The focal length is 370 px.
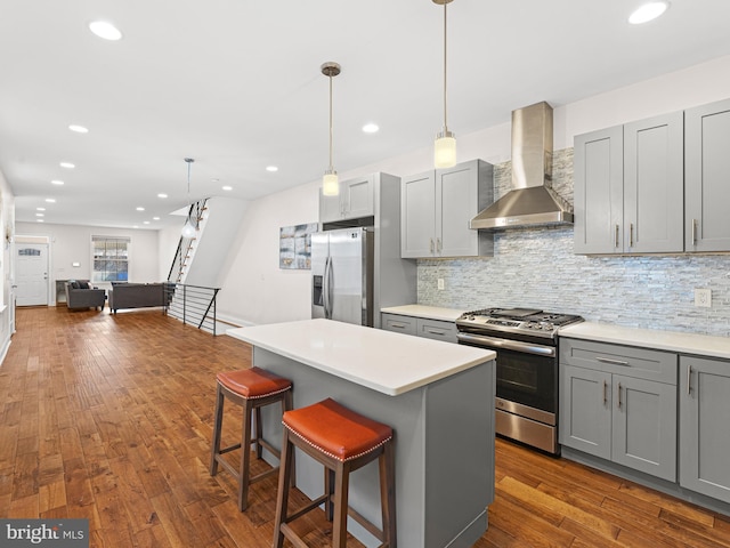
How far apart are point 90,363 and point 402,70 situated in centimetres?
529

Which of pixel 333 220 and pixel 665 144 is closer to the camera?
pixel 665 144

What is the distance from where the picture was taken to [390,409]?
169 cm

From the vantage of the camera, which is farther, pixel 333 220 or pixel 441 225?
pixel 333 220

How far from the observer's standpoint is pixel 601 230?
2689mm

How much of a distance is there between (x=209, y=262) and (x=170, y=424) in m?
5.85

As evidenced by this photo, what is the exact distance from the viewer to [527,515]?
2037mm

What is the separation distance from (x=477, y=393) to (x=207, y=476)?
1816 millimetres

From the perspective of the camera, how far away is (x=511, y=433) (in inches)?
112

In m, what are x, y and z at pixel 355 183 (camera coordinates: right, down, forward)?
(-0.11, -1.03, 4.22)

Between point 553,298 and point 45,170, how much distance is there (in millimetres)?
6787

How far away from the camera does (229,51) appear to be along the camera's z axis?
7.88 feet

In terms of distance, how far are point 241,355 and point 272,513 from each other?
3613 mm

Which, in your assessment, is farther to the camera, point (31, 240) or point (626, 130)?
point (31, 240)

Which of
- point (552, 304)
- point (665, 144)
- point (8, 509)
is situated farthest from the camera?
point (552, 304)

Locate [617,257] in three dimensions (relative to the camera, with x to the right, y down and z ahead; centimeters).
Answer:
(196, -13, 287)

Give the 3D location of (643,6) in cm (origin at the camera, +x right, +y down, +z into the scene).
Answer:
(147, -141, 196)

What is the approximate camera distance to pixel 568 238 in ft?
10.2

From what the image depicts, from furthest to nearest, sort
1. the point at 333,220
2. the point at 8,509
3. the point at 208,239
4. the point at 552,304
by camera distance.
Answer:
the point at 208,239
the point at 333,220
the point at 552,304
the point at 8,509

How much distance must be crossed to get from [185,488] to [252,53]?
2.77 m

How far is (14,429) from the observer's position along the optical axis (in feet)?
9.86

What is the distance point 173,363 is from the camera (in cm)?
500

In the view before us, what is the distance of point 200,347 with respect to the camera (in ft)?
19.5
